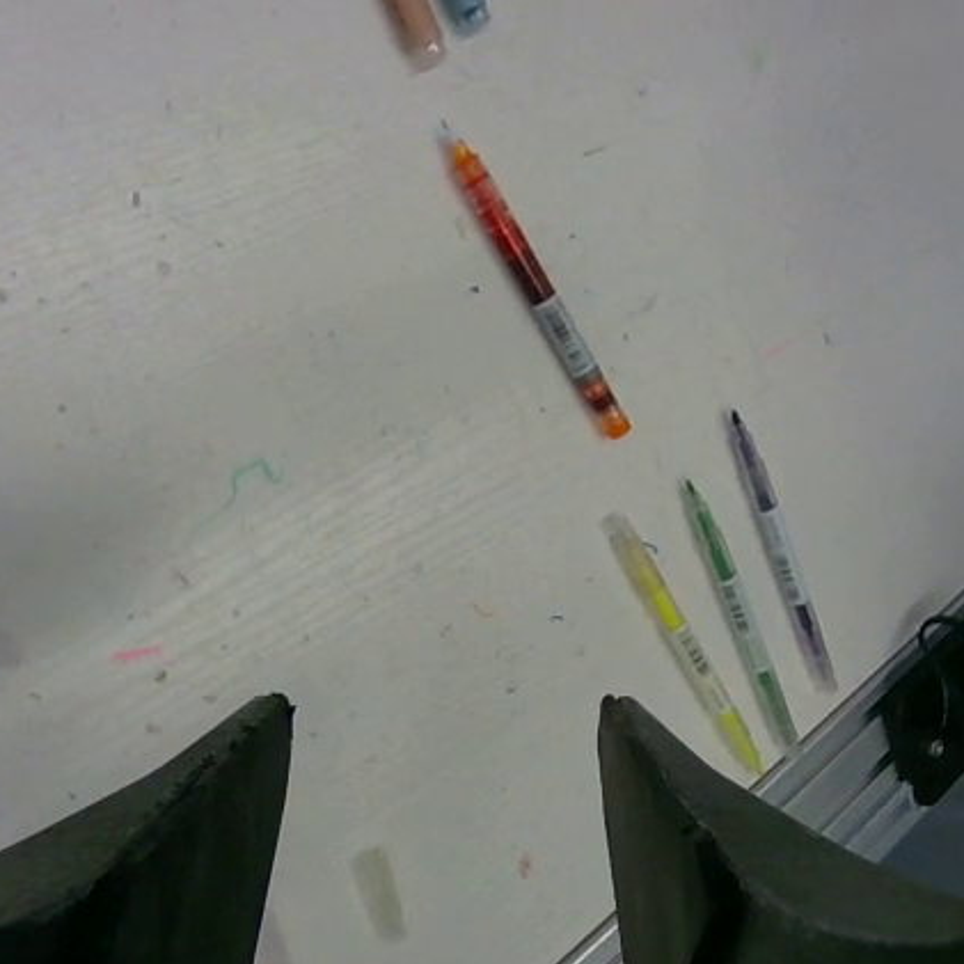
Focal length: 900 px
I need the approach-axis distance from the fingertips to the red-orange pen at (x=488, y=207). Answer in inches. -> 7.9 in or so.
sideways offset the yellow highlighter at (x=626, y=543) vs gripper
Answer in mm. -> 55 mm to the right, roughly.
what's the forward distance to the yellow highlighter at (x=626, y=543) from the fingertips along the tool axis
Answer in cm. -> 15.3 cm in the pointing direction.
